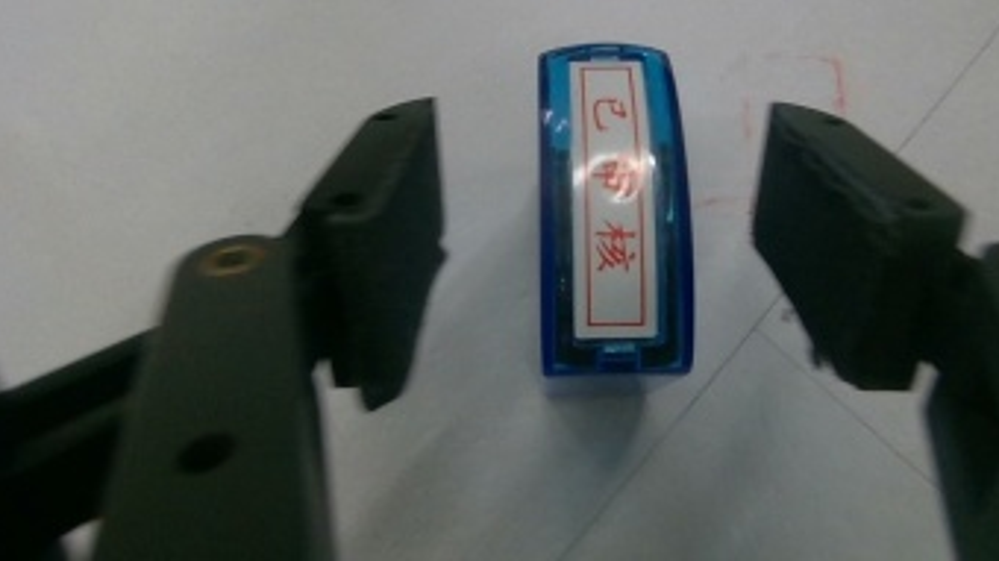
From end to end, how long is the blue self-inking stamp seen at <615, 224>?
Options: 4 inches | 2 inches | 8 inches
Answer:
2 inches
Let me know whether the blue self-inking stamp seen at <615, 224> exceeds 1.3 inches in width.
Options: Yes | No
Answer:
No
